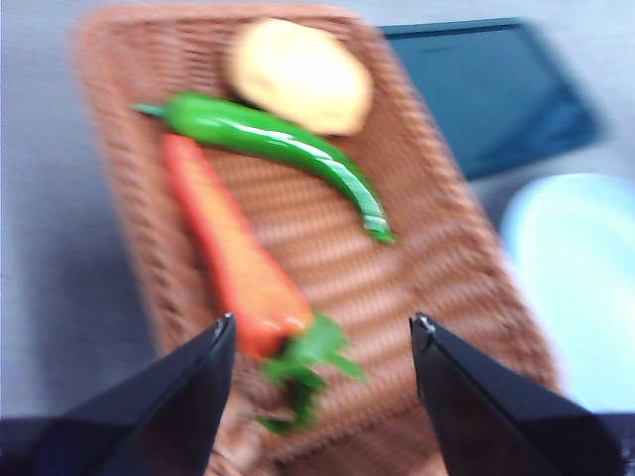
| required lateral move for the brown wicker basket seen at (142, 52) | Left. |
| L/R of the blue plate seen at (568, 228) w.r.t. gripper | Right. |
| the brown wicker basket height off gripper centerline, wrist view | Up 8.2 centimeters. |
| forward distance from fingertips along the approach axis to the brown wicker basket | 18.3 centimeters. |
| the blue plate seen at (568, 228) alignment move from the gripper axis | Right 20.3 centimeters, down 5.3 centimeters. |
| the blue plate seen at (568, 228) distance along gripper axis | 24.3 centimeters. |
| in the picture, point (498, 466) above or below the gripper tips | Below. |
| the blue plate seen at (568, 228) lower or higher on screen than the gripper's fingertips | Higher. |
